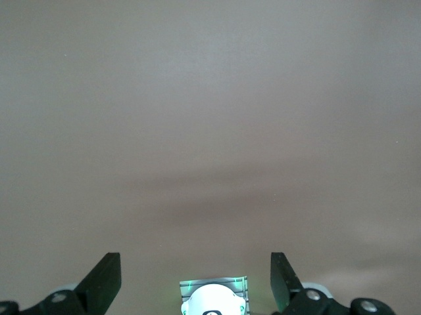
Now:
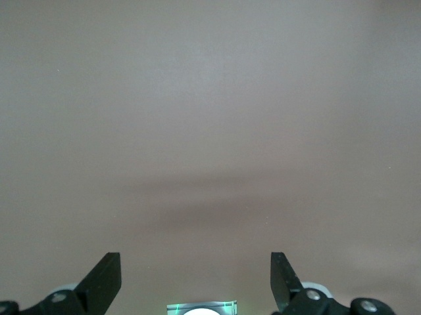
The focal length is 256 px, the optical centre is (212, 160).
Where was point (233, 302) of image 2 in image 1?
[244, 278]
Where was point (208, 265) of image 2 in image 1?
[218, 243]
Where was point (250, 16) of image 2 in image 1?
out of view
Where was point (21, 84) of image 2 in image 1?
[27, 72]
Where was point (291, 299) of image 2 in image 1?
on the gripper
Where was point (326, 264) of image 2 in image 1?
[334, 238]
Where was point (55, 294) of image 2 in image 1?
on the gripper
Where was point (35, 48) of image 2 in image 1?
[38, 36]
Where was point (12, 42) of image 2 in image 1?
[15, 30]
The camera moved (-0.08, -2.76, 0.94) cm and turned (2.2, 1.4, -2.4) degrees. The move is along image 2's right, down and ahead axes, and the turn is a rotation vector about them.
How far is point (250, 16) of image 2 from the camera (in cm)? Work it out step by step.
Match in image 1: out of view, so can't triangulate
Depth ≈ 57.6 cm
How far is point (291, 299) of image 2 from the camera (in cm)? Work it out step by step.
Match in image 1: it moves with the camera, so can't triangulate
Depth ≈ 10.9 cm
